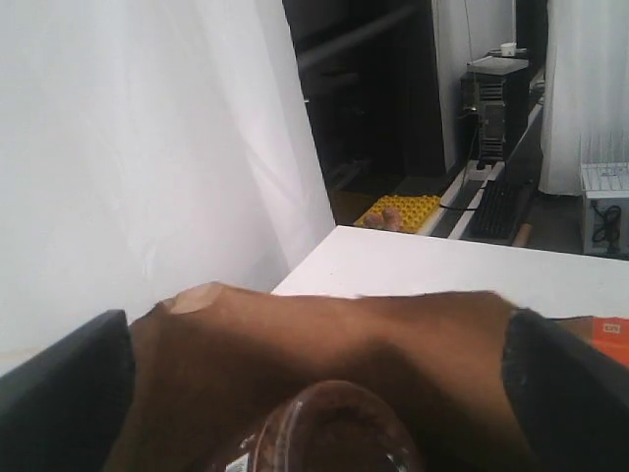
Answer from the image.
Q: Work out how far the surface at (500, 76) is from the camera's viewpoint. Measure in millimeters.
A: 2384 mm
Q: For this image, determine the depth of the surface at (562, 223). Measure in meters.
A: 2.093 m
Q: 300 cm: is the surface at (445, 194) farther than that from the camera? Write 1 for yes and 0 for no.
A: 0
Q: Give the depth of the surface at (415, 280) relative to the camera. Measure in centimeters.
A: 67.5 cm
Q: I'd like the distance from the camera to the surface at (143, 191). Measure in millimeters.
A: 588 mm
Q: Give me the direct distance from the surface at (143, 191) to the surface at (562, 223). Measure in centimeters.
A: 197.2 cm
